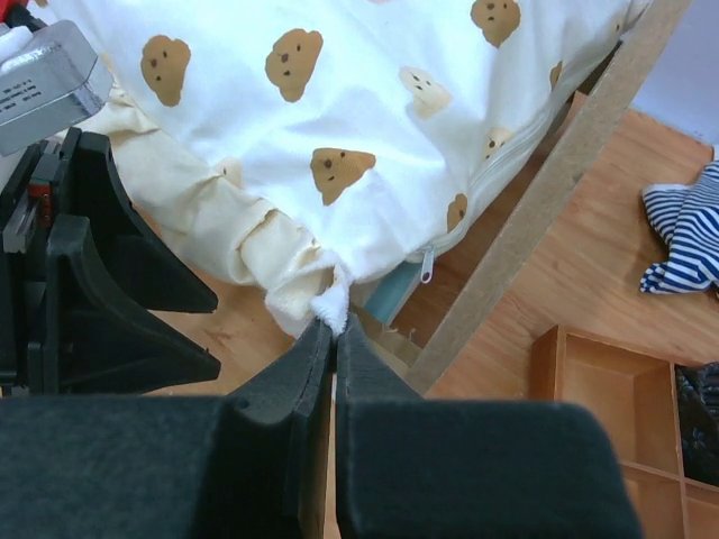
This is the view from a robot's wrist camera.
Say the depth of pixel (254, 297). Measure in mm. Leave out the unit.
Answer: 380
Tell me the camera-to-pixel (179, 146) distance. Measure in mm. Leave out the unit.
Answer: 267
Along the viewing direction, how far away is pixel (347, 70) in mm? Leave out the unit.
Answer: 245
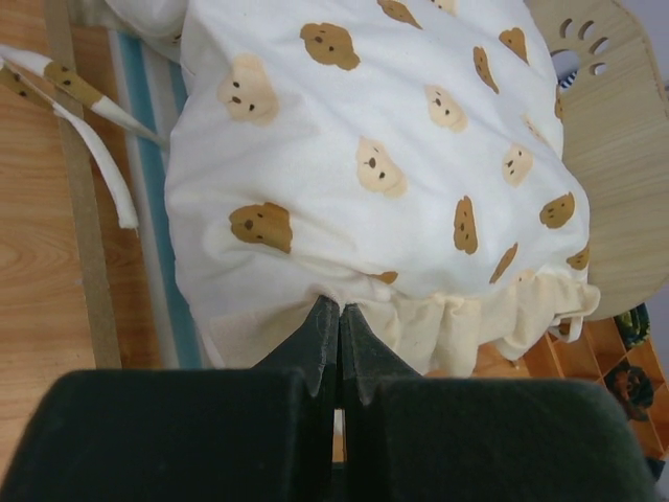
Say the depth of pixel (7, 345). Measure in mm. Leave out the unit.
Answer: 315
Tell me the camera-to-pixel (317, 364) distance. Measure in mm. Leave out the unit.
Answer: 84
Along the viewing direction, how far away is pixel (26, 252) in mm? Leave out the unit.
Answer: 332
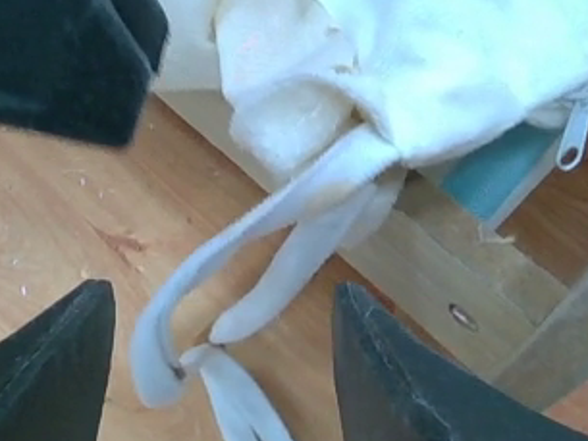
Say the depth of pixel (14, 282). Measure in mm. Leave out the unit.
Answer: 305
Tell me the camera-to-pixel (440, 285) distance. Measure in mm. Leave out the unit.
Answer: 200
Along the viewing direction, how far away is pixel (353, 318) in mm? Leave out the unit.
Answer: 124
